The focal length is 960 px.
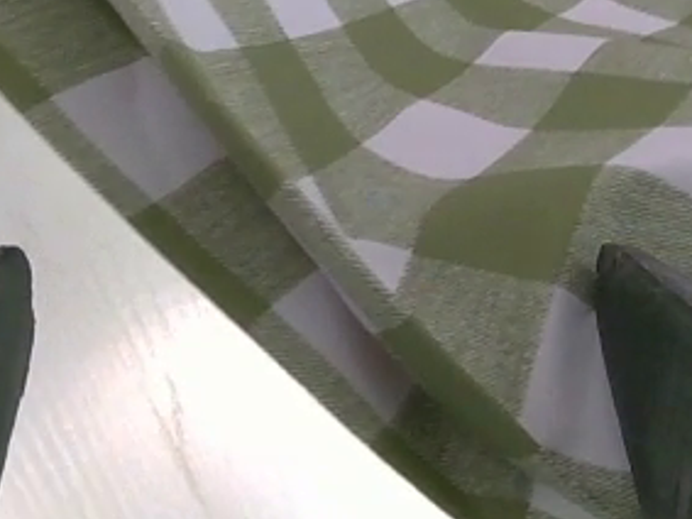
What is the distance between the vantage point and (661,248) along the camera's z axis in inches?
6.19

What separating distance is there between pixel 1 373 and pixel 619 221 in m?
0.099

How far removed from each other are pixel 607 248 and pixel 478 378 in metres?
0.028

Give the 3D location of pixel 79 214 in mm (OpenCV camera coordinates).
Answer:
(-73, -12, 258)

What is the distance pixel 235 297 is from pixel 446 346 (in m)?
0.037

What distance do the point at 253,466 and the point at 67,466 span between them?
61 mm

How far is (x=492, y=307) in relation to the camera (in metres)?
0.151

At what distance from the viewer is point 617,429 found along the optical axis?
147 mm

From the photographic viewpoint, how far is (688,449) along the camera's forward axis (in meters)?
0.116

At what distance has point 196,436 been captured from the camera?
29.4cm

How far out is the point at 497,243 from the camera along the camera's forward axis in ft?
0.514

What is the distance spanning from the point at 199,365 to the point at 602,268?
16.5cm

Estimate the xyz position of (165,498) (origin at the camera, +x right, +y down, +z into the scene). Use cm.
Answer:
(-5.4, 7.1, 29.2)

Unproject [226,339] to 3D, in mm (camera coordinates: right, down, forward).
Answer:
(-36, 24, 293)

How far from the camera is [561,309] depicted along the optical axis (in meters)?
0.152

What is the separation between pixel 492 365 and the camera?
0.146 metres

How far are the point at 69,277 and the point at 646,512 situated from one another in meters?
0.175

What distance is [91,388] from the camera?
0.271 meters
